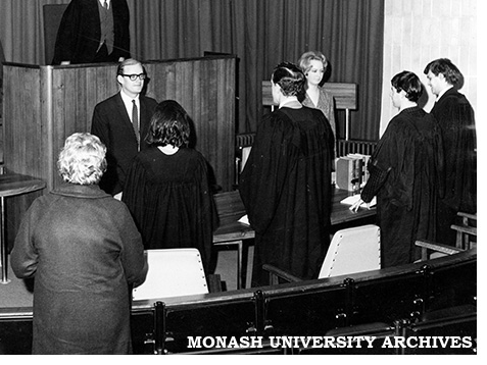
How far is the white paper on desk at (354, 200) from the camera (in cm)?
614.8
